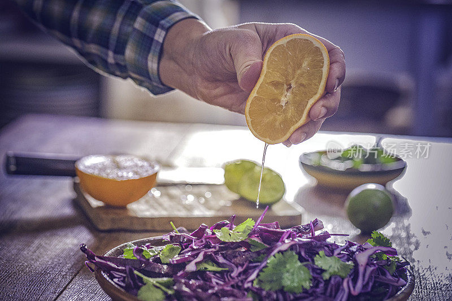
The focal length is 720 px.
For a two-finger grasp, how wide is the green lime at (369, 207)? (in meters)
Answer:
About 0.047 meters across.
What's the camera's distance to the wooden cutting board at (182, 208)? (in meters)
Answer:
About 0.758 meters.
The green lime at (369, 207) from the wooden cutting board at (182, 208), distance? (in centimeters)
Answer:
I'd say 19.5 centimeters.
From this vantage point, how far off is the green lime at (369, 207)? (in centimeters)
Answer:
I'd estimate 70.1 centimeters.
